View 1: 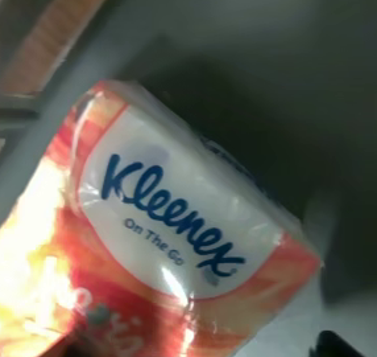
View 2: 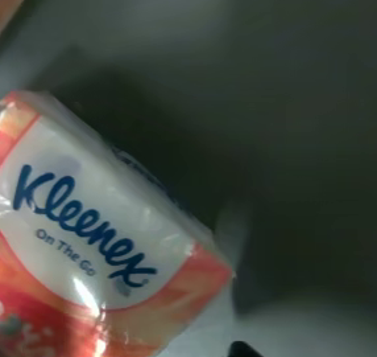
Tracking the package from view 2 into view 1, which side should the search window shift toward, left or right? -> Right.
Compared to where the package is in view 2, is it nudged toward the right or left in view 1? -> Right.
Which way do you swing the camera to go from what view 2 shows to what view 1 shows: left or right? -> Left.
